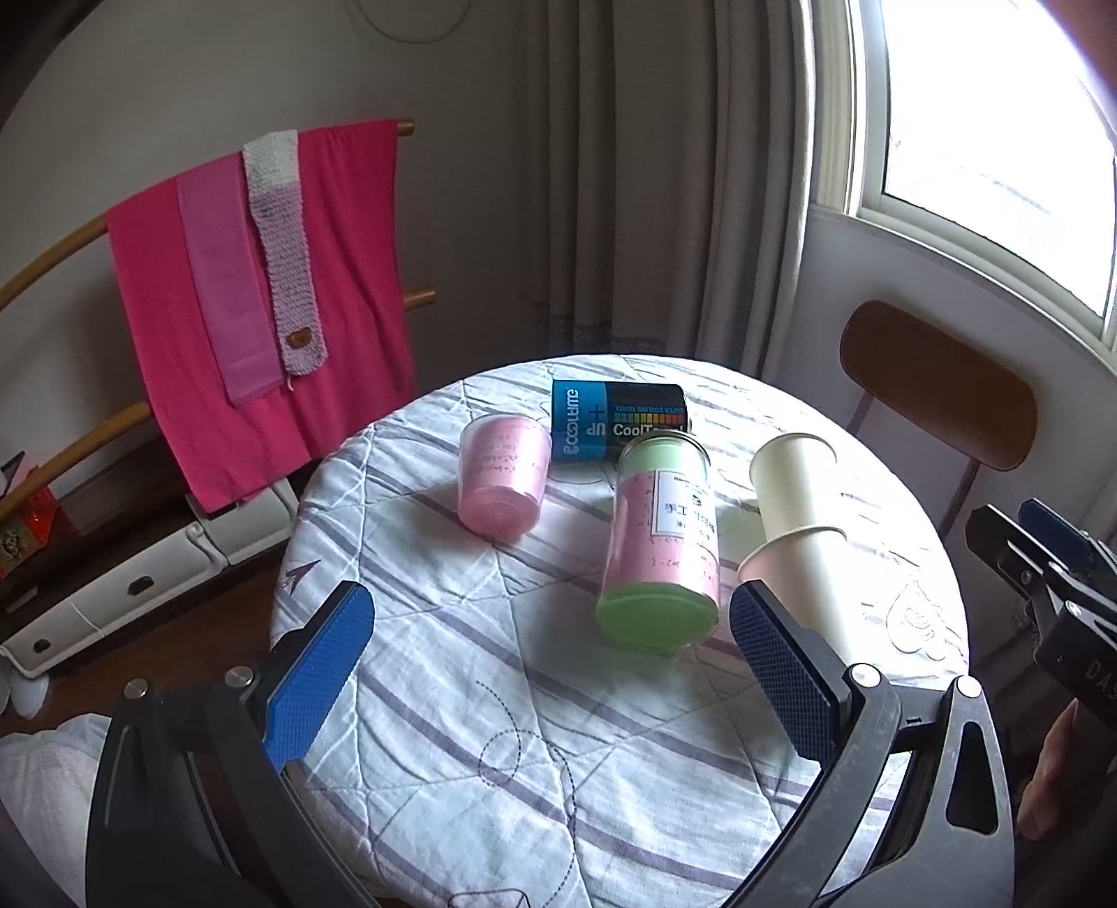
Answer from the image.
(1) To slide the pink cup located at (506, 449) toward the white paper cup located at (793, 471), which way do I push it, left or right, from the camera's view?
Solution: Right
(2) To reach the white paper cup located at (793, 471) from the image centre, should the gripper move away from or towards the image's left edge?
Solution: Away from
